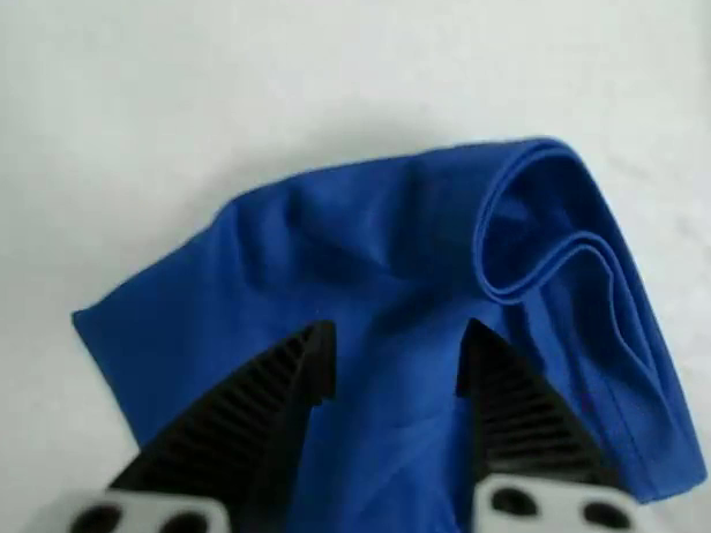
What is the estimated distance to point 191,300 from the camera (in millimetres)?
186

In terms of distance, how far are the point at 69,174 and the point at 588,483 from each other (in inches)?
7.24

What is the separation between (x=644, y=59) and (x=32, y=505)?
0.906ft

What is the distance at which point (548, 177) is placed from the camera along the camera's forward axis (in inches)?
6.70

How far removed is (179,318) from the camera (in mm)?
187

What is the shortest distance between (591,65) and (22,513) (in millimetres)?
266

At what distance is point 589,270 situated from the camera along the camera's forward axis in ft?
0.579

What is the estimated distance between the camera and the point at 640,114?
181mm

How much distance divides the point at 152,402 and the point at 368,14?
0.158 meters

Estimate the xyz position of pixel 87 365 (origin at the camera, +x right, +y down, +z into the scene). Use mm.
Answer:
(-98, 36, 193)

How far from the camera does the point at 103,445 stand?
7.72 inches

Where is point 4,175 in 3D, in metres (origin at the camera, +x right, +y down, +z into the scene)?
(-0.124, -0.032, 0.185)

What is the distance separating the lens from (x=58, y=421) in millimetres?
195

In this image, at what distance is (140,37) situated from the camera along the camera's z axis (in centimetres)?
18.0

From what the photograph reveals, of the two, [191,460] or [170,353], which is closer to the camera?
[191,460]

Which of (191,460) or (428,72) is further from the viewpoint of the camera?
(428,72)

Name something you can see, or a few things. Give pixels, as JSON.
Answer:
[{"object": "blue shirt", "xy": [372, 242]}]
